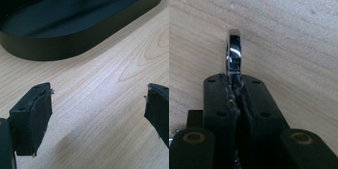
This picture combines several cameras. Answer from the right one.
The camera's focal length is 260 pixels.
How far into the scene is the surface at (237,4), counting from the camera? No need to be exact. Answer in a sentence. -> The surface at (237,4) has a depth from the camera of 11 centimetres.
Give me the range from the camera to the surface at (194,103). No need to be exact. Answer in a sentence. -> The photo places the surface at (194,103) at a depth of 11 centimetres.
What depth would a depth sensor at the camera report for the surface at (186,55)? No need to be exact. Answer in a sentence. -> The estimated depth of the surface at (186,55) from the camera is 11 centimetres.
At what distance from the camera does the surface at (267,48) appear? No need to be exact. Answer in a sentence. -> The surface at (267,48) lies at roughly 11 centimetres from the camera.
